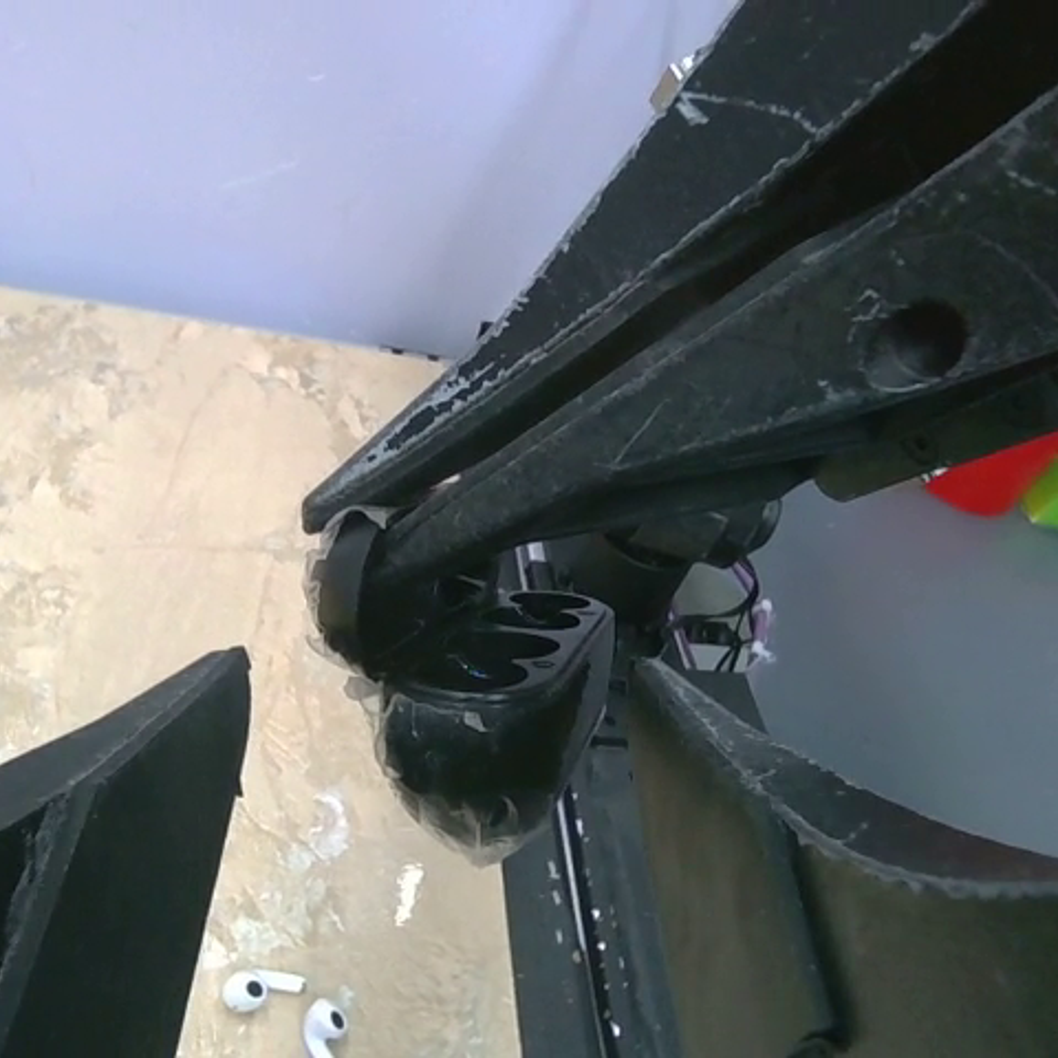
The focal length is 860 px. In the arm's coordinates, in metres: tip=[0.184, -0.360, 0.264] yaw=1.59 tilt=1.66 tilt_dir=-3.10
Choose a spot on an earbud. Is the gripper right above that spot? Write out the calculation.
Earbud: at (322, 1026)
Going straight down, the gripper lands at: (433, 677)
Offset right in the image: about 0.002 m
Offset up in the image: about 0.016 m, ignoring height (the point only appears below the landing spot because of the viewpoint)
Image right, in the arm's axes = (cos(yaw), sin(yaw)) = (cos(1.59), sin(1.59)) = (-0.019, 1.000)
Image up, in the arm's axes = (-sin(yaw), cos(yaw)) = (-1.000, -0.019)
Move = offset right * image right + offset up * image up = 0.002 * (-0.019, 1.000) + 0.016 * (-1.000, -0.019) = (-0.016, 0.002) m
Target = tip + move = (0.184, -0.360) + (-0.016, 0.002) = (0.168, -0.358) m
Length of the move = sqrt((-0.016)^2 + 0.002^2) = 0.016 m
Lined up (within 0.02 m)? 0.016 < 0.02, so yes
